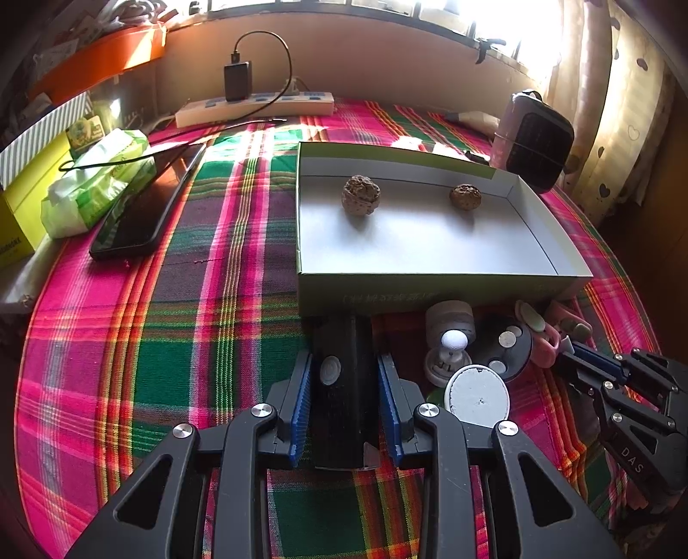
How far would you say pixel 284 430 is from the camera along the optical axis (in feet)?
0.24

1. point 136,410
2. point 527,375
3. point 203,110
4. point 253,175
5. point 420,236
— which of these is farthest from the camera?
point 203,110

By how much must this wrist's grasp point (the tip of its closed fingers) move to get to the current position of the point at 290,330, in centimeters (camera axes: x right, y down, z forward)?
(-2.8, -1.5, 0.7)

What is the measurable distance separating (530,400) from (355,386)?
121mm

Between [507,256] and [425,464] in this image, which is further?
[507,256]

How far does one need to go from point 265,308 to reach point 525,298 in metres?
0.17

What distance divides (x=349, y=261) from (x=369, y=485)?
0.424ft

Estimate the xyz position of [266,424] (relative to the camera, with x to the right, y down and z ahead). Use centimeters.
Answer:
(-2.4, 4.1, 7.3)

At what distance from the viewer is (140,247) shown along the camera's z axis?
0.482 feet

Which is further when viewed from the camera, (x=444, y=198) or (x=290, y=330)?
(x=444, y=198)

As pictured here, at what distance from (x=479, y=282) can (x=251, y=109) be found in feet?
1.26

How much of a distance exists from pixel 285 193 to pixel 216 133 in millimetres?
194

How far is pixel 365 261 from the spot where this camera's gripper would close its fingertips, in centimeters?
6.9

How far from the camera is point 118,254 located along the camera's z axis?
0.14m

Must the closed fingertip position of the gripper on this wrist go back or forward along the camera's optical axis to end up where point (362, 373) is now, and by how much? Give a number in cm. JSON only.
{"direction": "back", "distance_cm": 2.8}

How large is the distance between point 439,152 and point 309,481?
374 millimetres

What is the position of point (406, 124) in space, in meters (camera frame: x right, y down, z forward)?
(0.104, -0.279, 0.369)

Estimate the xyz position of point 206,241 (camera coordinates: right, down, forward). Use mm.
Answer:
(-97, -36, 167)

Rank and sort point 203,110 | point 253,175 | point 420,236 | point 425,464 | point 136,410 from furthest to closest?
1. point 203,110
2. point 253,175
3. point 420,236
4. point 136,410
5. point 425,464

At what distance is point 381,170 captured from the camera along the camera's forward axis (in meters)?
0.22

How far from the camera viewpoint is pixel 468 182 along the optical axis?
24.0 centimetres

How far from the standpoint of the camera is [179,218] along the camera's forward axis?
17.9cm

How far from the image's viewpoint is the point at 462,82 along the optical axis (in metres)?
0.42

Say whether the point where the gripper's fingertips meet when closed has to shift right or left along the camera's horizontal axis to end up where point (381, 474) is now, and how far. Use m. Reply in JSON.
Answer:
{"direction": "right", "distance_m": 0.018}

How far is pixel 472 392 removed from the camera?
0.315 feet

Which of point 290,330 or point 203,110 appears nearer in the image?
point 290,330

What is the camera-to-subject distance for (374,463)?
3.50 inches
